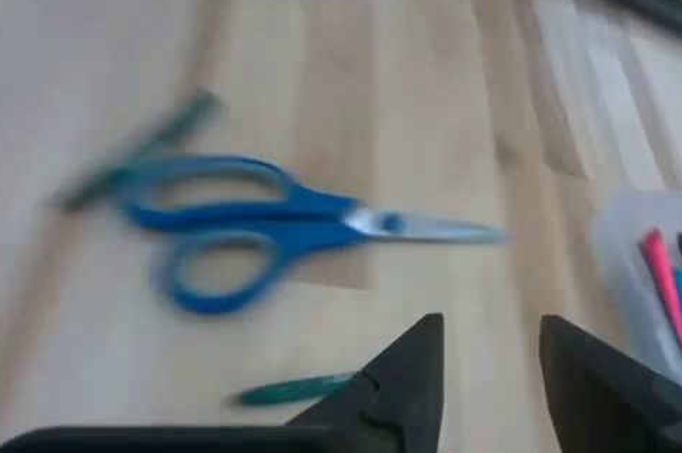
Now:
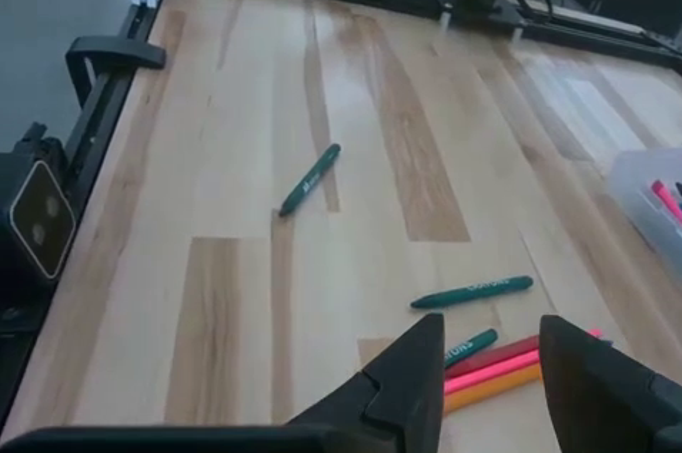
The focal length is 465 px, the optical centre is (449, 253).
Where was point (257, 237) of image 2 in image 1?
[0, 242]
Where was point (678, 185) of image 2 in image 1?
[679, 237]
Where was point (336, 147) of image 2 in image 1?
[207, 100]
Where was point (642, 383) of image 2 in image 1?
on the gripper
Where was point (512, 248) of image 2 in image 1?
[429, 308]
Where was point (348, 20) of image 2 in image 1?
out of view
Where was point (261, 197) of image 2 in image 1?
[42, 165]
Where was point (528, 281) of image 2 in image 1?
hidden
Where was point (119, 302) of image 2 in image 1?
out of view
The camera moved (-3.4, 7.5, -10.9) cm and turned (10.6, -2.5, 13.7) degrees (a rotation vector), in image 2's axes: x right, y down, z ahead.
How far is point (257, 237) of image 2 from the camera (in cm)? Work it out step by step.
Same point in image 1: (0, 242)
Lens distortion: small
Without the rotation = (0, 242) rotated by (-10.6, 2.5, -13.7) degrees = (44, 431)
Shift in x = 44 - 257 = -213 px
Pixels from centre = 44 - 449 = -405 px
Depth = (focal length * move right - pixels from centre * move ahead) / shift = (465 * (-3.4) - (-405) * (-10.9)) / (-213) = (-1581 - 4414.5) / (-213) = -5995.5 / (-213) = 28.1 cm
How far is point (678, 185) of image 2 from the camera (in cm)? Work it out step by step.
Same point in image 1: (679, 237)
Lens distortion: small
Without the rotation = (679, 237) rotated by (-10.6, 2.5, -13.7) degrees = (704, 265)
Shift in y = 265 - 185 = 80 px
Pixels from centre = 265 - 253 = 12 px
Depth = (focal length * move down - pixels from centre * move ahead) / shift = (465 * 7.5 - 12 * (-10.9)) / 80 = (3487.5 - (-130.8)) / 80 = 3618.3 / 80 = 45.2 cm
